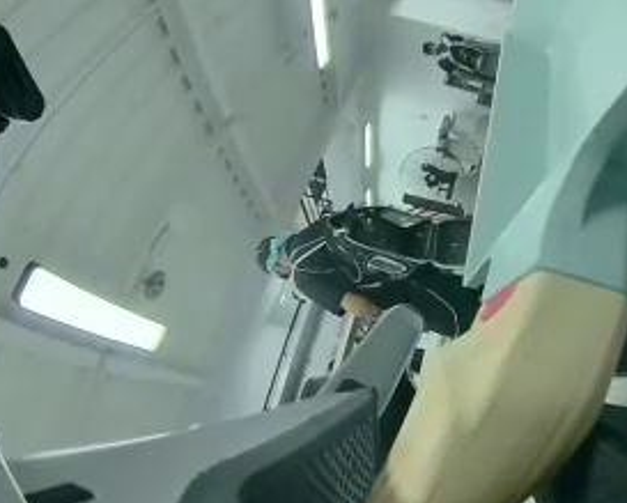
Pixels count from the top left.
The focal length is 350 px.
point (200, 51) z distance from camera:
243.0 cm
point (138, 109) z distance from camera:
242.4 cm
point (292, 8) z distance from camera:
355.0 cm
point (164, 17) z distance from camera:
219.9 cm
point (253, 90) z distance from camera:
358.4 cm
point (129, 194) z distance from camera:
261.9 cm
